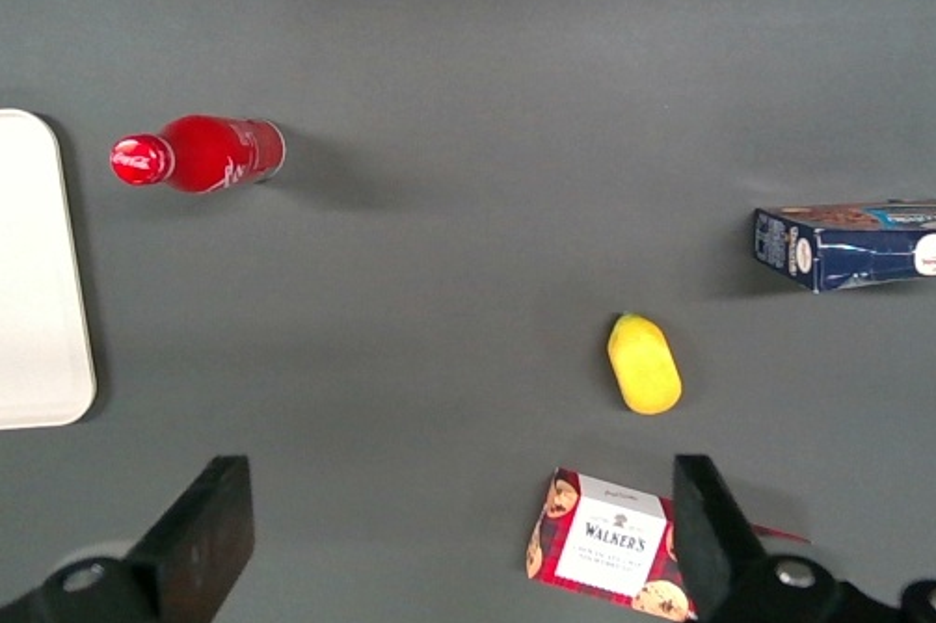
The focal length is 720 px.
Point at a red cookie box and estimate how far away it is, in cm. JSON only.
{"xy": [613, 542], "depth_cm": 56.9}
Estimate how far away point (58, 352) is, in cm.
59.1
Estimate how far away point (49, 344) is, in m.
0.589
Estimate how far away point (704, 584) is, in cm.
11.3
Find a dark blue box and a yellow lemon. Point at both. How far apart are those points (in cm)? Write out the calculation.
Dark blue box: at (895, 248), depth: about 44.4 cm
Yellow lemon: at (644, 363), depth: about 54.3 cm
Difference across the image: about 16.5 cm
Depth difference = 54.3 - 44.4 = 9.9 cm
Total distance = sqrt(difference across the image^2 + depth difference^2) = sqrt(16.5^2 + 9.9^2) = 19.2 cm
